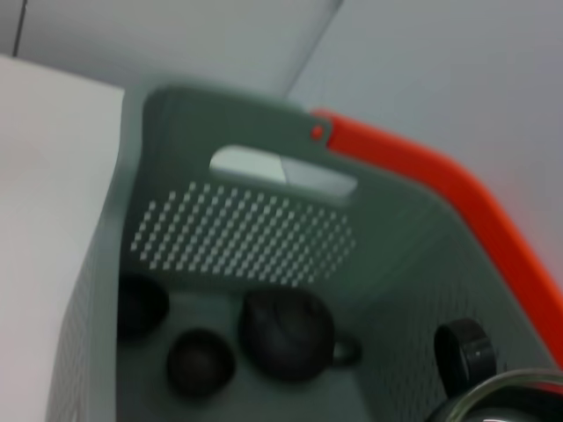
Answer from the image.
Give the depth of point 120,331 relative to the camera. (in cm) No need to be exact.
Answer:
37 cm
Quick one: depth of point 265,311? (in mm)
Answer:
411 mm
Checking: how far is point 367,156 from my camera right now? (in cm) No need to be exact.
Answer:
37 cm
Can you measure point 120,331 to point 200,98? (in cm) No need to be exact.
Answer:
18 cm
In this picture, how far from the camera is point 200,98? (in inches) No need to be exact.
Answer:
12 in
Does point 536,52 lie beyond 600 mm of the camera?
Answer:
no
